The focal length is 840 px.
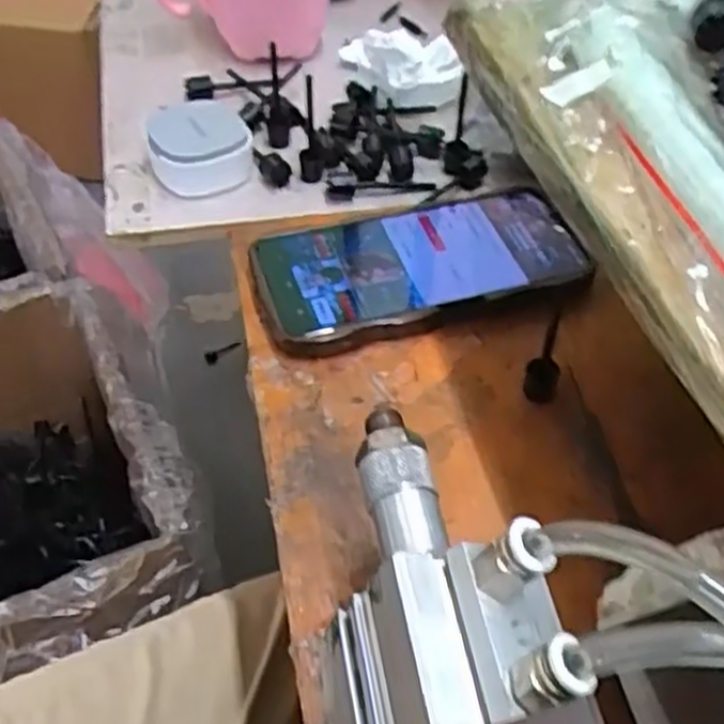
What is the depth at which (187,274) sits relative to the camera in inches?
52.03

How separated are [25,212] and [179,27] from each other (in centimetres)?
39.5

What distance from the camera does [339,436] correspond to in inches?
14.47

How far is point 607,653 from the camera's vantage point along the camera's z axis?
0.622ft

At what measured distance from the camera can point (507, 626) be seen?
8.48 inches

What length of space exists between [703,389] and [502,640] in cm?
8.3

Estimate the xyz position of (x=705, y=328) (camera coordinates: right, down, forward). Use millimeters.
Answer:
(92, -9, 219)

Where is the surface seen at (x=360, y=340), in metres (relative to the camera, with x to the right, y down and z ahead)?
(0.000, -0.010, 0.397)

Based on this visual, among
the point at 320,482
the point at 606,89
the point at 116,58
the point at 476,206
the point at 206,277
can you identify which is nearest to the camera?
the point at 606,89

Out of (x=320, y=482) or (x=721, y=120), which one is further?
(x=320, y=482)

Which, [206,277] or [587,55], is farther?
[206,277]

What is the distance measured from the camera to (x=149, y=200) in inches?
18.45

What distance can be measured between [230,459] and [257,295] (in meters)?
0.993

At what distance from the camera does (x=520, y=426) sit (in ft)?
1.221

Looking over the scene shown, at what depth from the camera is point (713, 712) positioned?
237 millimetres

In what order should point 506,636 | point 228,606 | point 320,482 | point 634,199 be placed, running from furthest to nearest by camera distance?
point 228,606 → point 320,482 → point 634,199 → point 506,636

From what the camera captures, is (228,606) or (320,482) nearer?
(320,482)

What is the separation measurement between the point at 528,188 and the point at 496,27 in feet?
0.473

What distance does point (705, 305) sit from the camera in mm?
225

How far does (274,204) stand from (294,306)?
0.093 meters

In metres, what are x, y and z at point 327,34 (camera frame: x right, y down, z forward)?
(-0.023, -0.222, 0.574)

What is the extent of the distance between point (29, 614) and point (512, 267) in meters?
0.409

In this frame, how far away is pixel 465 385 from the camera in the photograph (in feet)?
1.256
